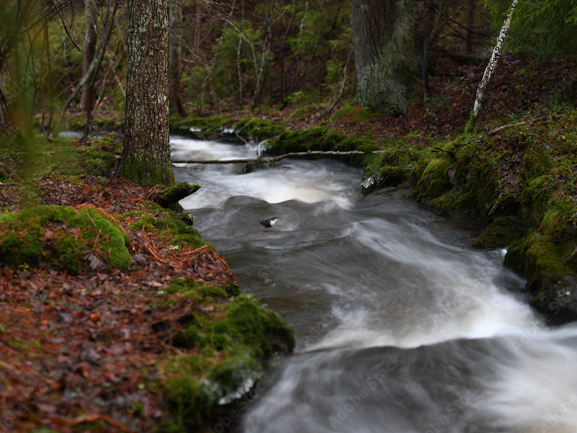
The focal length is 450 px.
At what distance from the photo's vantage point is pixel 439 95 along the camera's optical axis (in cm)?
1169

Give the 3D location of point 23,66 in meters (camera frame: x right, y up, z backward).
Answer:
(-4.00, 2.27, -6.77)

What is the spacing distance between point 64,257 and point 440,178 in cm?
644

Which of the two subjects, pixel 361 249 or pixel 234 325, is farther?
pixel 361 249

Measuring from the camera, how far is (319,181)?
1050 cm

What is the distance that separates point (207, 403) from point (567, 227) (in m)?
4.55

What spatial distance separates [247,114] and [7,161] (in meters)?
11.1

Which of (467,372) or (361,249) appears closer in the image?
(467,372)

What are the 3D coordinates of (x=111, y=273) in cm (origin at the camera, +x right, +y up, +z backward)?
(-162, -52, -409)

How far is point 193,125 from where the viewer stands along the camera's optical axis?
17044 mm

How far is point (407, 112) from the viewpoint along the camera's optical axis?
11.9m

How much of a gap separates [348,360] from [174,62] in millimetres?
15810

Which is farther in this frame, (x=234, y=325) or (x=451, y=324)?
(x=451, y=324)

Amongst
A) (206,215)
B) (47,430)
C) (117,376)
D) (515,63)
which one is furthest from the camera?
(515,63)

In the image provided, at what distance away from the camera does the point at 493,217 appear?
7.00 metres

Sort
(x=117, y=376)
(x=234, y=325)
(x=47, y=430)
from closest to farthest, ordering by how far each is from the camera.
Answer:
1. (x=47, y=430)
2. (x=117, y=376)
3. (x=234, y=325)

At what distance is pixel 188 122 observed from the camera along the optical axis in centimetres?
1737

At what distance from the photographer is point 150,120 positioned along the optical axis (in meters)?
6.58

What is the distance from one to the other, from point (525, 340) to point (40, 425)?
14.3 feet

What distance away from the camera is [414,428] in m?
3.51

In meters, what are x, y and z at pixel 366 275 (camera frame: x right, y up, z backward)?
(1.03, -0.78, -5.94)

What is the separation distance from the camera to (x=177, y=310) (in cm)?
360

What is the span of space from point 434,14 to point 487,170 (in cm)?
674
